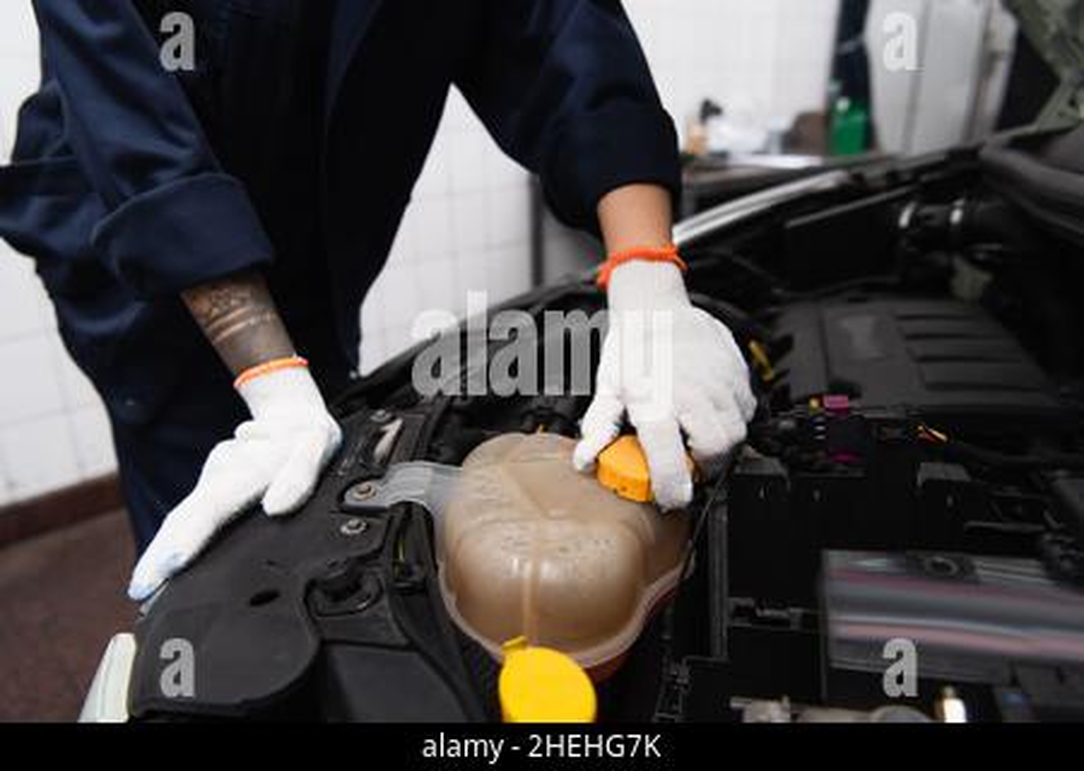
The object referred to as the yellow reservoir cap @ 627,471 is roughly 6.8 cm long.
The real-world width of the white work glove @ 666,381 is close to 12.0 cm.
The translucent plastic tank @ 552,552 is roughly 14.6 cm across.
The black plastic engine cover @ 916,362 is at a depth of 96.2 cm.
